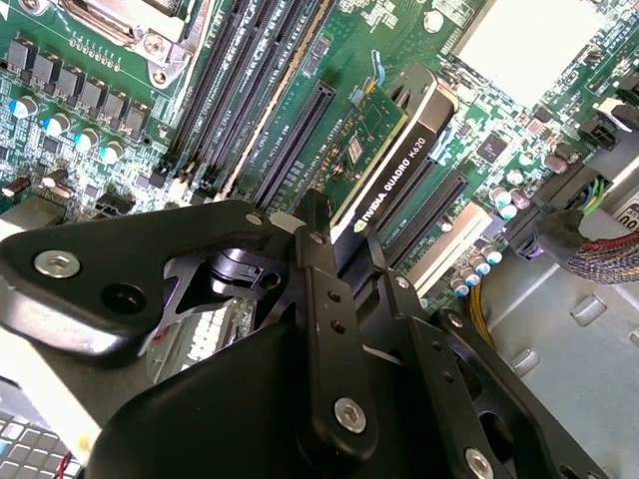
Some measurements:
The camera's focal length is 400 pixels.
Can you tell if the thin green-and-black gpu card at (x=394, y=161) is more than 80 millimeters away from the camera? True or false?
true
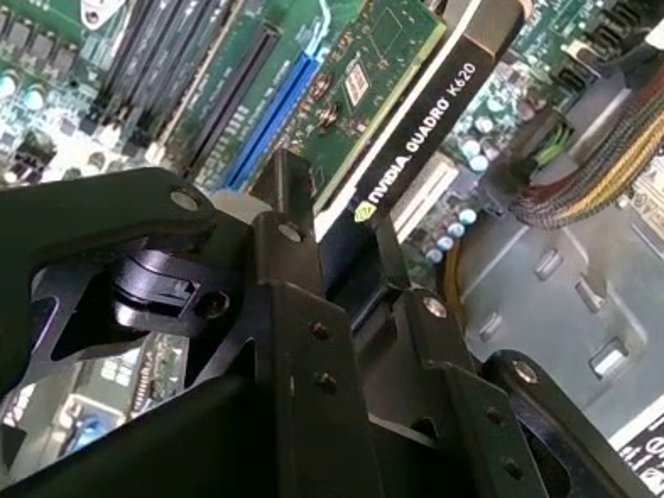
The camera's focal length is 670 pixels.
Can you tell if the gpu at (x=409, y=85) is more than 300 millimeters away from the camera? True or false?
false
